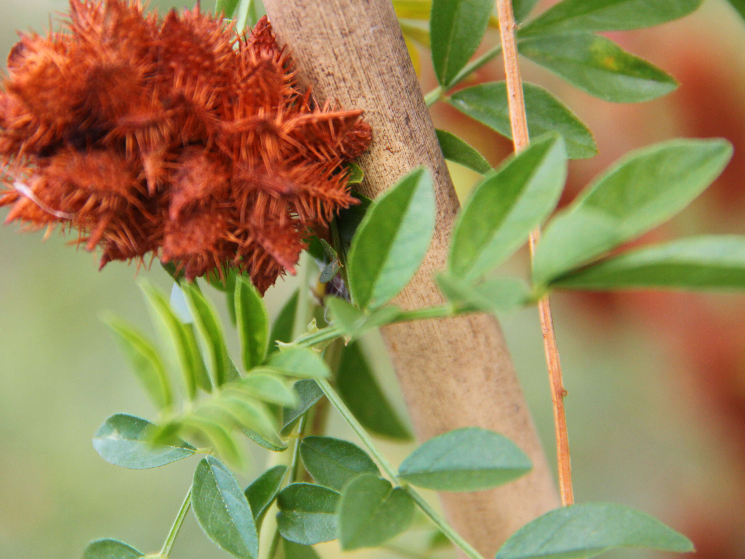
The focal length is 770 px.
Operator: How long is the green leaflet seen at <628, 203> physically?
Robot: around 2.5 cm
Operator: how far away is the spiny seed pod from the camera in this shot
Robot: around 10.5 cm
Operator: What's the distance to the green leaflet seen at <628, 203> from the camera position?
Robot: around 8.5 cm
